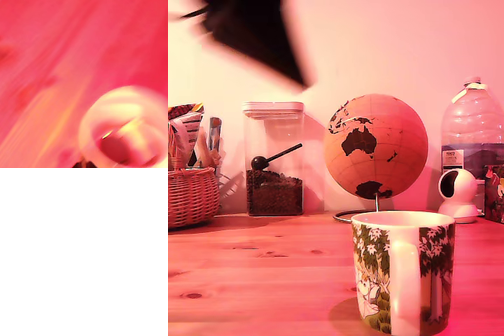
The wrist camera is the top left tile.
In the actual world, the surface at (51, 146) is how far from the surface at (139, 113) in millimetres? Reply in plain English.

roughly 113 mm

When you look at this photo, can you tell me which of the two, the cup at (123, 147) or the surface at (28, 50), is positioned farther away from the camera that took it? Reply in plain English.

I'd go with the surface at (28, 50).

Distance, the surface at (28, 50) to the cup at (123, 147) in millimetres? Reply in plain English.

193 mm or so.

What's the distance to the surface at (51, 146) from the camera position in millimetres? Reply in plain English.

Roughly 332 mm from the viewpoint.

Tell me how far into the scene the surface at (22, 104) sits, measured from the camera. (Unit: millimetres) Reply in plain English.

Close to 361 mm.

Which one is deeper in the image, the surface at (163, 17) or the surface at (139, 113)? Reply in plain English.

the surface at (163, 17)

